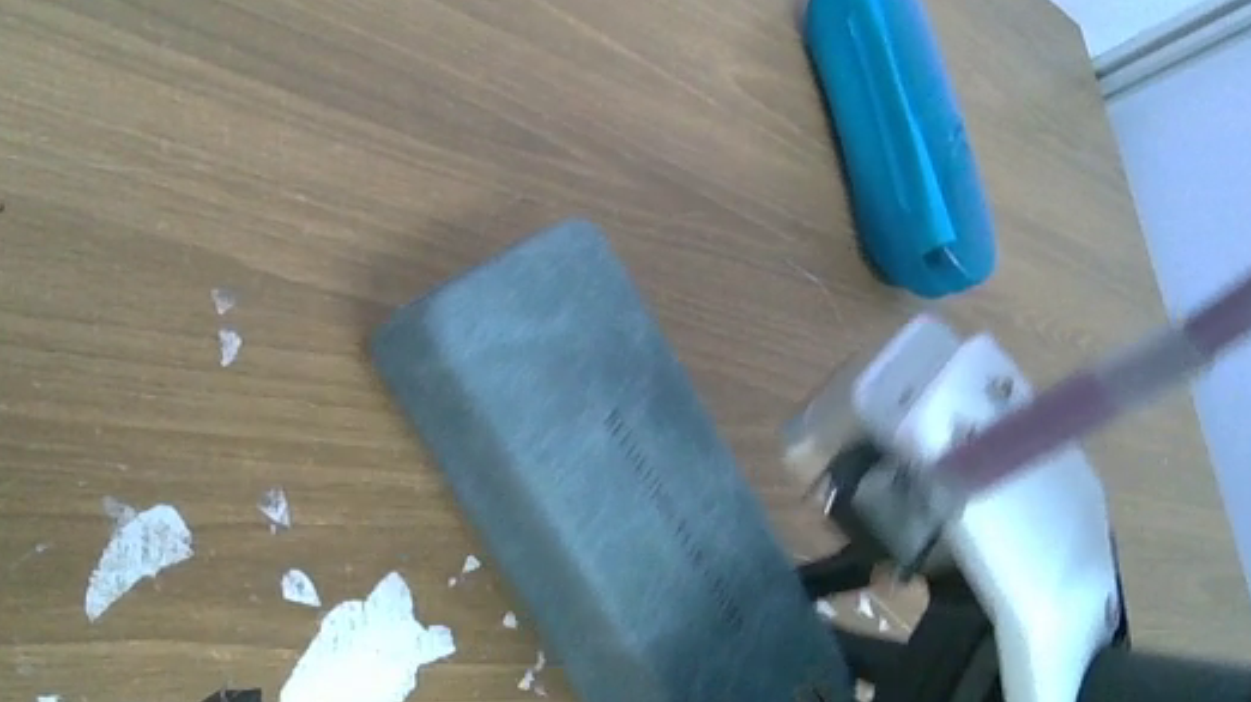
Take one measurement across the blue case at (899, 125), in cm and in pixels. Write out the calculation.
Actual size: about 5.2 cm
Edges: (839, 143), (956, 109)
Size in the image = sqrt((956 - 839)^2 + (143 - 109)^2) = 122 px
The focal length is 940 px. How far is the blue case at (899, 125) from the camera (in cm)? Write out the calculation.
Distance from the camera = focal length * actual size / size in the image = 940 * 5.2 / 122 = 40.1 cm
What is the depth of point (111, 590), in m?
0.187
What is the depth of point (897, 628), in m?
0.346
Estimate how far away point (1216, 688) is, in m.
0.171
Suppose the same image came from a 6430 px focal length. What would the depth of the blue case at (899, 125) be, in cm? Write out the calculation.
Distance from the camera = focal length * actual size / size in the image = 6430 * 5.2 / 122 = 274.1 cm
